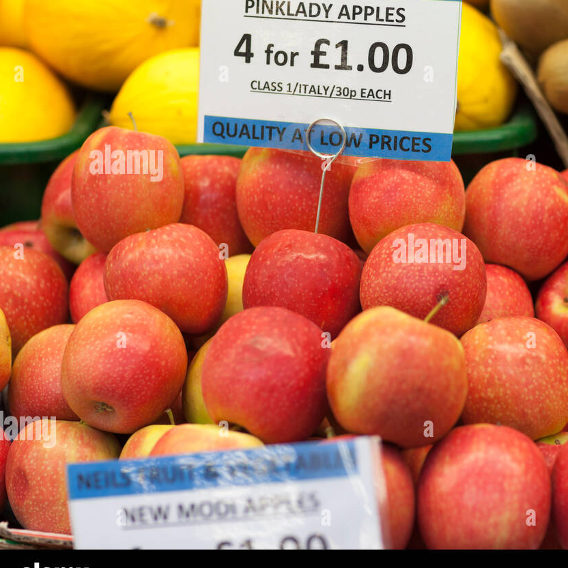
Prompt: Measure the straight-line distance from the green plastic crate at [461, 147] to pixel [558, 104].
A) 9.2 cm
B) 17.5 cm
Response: A

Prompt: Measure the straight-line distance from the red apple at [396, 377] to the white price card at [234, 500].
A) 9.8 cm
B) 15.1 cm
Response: A

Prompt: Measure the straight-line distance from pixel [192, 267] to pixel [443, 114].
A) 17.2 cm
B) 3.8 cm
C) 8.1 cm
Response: A

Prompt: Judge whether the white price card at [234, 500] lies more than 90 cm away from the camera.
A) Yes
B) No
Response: B

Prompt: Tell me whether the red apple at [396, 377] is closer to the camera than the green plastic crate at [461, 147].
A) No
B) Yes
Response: B

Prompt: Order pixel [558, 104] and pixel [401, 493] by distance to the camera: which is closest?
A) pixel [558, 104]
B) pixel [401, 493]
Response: B

